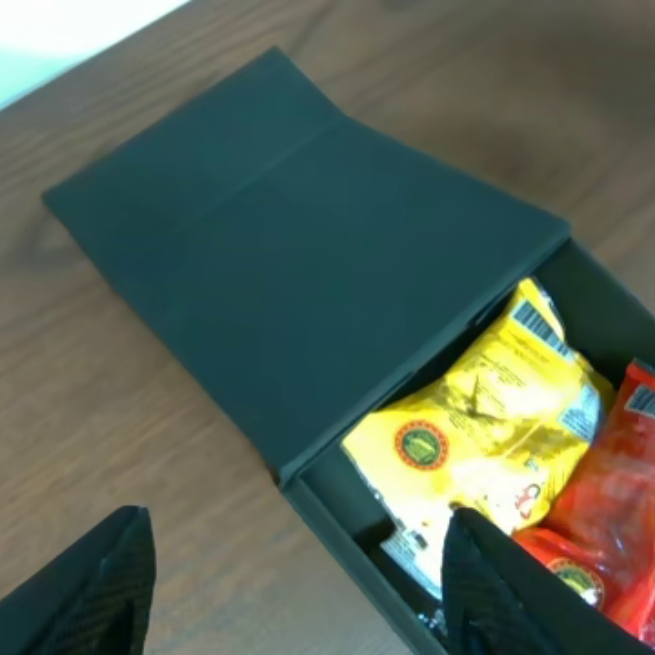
Prompt: Hauling the packet at x=477, y=444 over to the lid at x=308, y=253, which side of the packet at x=477, y=444 is the trailing side, right or left?
Response: right

Prompt: On which side of the packet at x=477, y=444, left or right as the camera sees it, should a brace go so it doesn't tip when the gripper pulls it sideways?
Response: left

Prompt: Does a band rising from the image's bottom edge touch the lid before it touches the packet at x=477, y=444?
Response: no

